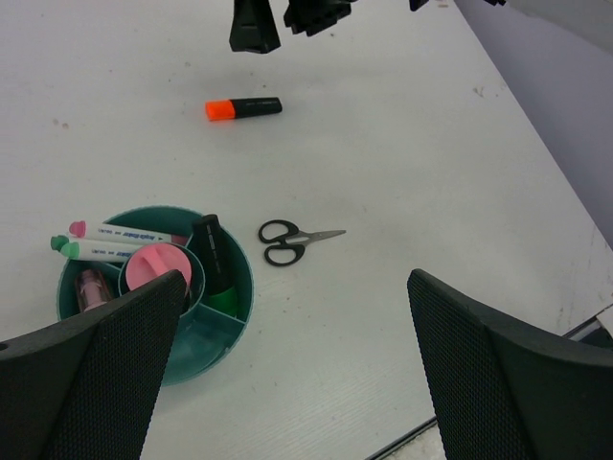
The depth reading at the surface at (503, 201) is 62.2 cm.
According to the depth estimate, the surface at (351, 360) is 42.8 cm from the camera.
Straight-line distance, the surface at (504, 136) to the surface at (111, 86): 65.2 cm.
